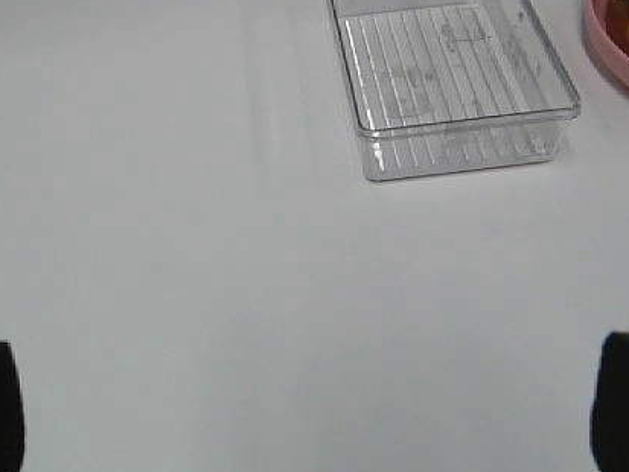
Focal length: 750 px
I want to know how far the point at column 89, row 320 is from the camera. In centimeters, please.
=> Around 41.7 cm.
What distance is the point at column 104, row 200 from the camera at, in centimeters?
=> The depth is 47.1 cm.
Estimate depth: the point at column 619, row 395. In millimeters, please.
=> Somewhere near 115 mm.
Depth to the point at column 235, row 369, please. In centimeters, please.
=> I'd say 39.7 cm.
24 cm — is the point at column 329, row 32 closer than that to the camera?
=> no
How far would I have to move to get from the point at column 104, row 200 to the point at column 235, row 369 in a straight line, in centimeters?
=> Approximately 14.9 cm.
